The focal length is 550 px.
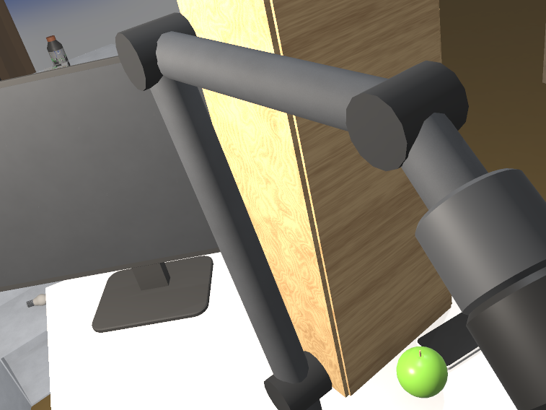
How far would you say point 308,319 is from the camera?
0.746 meters

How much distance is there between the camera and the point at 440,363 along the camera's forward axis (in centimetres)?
72.6

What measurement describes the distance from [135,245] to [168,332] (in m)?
0.166

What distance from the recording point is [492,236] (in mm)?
281

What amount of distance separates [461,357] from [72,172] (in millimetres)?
672

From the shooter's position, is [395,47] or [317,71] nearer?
[317,71]

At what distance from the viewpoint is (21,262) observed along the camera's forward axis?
100.7 cm

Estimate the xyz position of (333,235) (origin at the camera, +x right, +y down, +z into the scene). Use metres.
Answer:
(0.071, 0.036, 0.642)

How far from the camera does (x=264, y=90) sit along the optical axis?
402mm

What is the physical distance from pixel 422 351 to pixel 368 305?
9.6cm

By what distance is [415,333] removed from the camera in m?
0.830

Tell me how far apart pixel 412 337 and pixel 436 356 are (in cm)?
10.0

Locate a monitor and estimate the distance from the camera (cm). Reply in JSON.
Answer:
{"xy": [94, 195], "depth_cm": 93.5}

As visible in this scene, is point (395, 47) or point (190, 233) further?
point (190, 233)

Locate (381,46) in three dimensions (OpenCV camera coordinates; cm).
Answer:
(11.8, -17.1, 59.2)

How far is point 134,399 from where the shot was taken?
2.793ft

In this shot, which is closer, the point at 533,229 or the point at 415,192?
the point at 533,229

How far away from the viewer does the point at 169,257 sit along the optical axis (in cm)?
100.9
